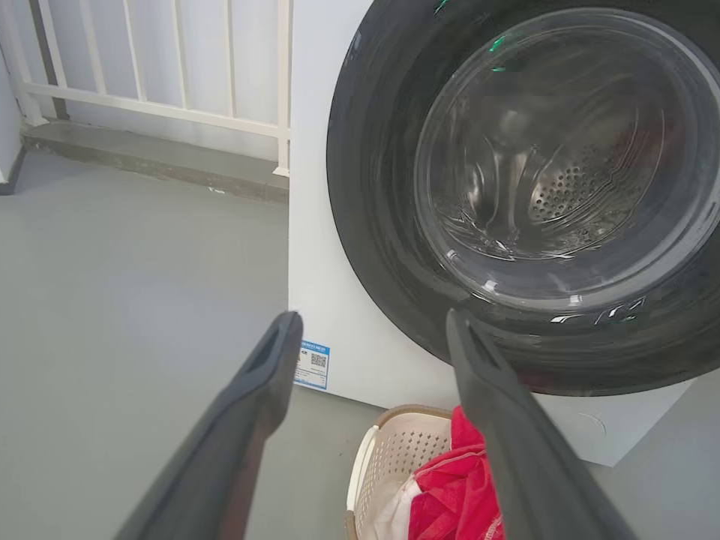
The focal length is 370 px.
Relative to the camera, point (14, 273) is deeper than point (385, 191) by 43 cm.
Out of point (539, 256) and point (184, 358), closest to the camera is point (539, 256).
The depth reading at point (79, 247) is 93 cm.
